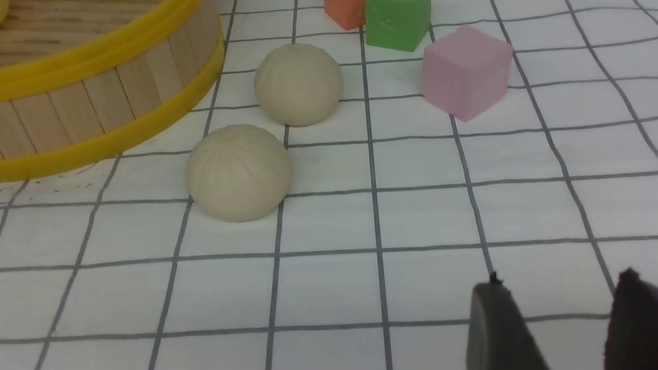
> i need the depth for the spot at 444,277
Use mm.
About 254 mm from the camera.
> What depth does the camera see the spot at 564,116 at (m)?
The depth is 0.33 m.
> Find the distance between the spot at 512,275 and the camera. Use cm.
About 26 cm.
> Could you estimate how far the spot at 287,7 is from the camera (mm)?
445 mm.
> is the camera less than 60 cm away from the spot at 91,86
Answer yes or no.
yes
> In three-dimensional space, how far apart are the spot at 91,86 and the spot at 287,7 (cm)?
The distance is about 18 cm.
